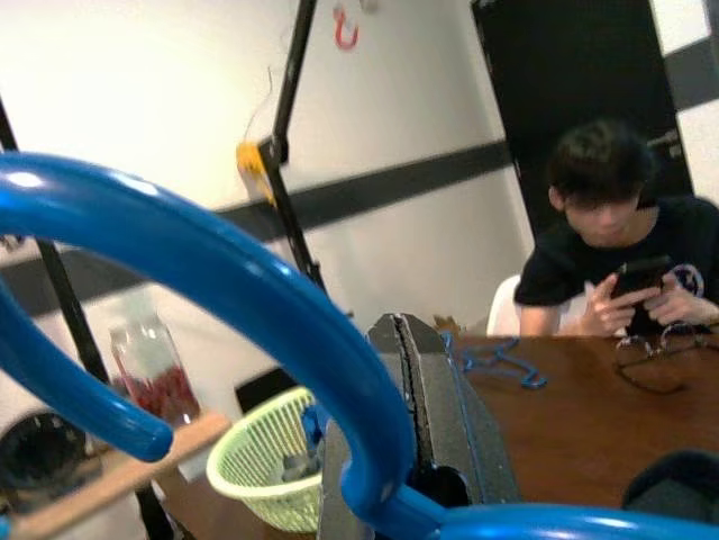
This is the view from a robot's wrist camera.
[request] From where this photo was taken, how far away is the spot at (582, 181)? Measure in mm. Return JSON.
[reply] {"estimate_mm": 745}
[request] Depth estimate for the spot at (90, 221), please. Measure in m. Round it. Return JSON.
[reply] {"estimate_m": 0.03}
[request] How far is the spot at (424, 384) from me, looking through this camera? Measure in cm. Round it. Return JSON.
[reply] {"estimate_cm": 7}
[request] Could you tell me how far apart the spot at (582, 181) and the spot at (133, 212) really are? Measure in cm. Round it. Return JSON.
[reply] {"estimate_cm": 82}
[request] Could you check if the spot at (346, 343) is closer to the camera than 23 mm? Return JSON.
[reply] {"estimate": false}
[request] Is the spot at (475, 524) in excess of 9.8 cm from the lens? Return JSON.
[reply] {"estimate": false}
